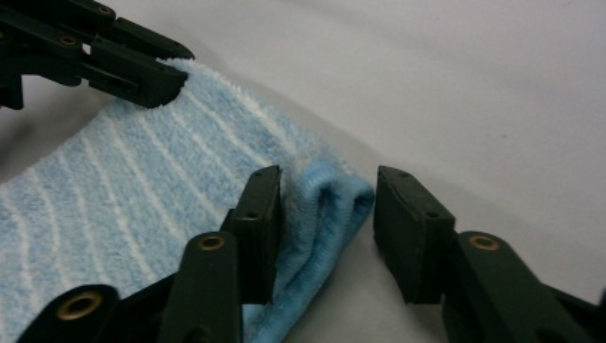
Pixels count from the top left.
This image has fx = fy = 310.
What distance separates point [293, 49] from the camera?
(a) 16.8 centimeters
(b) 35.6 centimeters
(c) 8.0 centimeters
(a)
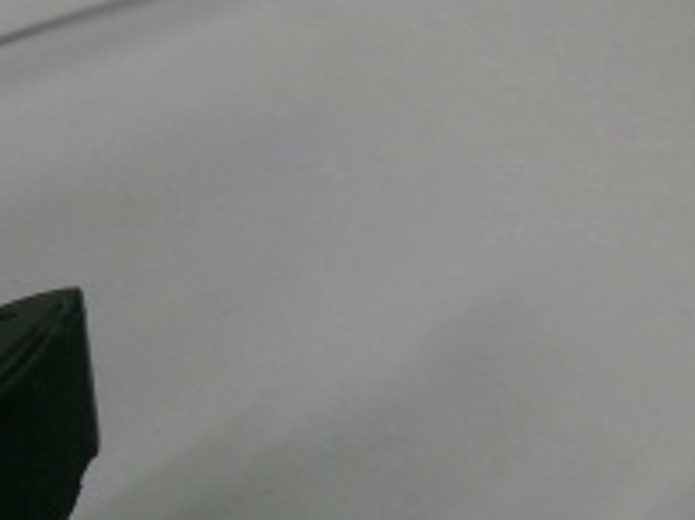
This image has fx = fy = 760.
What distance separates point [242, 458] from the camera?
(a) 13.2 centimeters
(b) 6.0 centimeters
(a)
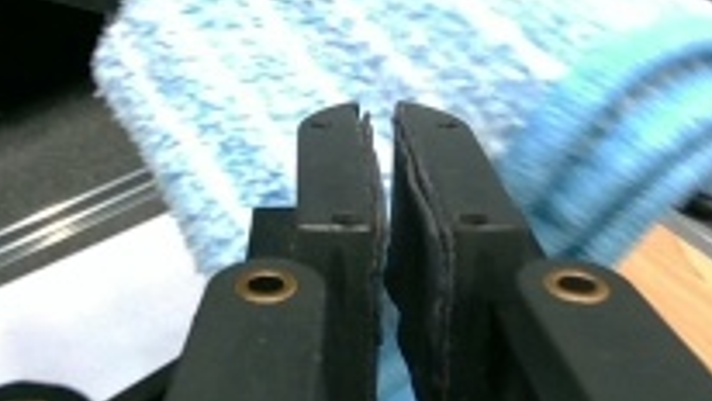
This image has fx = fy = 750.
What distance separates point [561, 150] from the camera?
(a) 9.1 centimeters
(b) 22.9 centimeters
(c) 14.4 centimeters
(a)
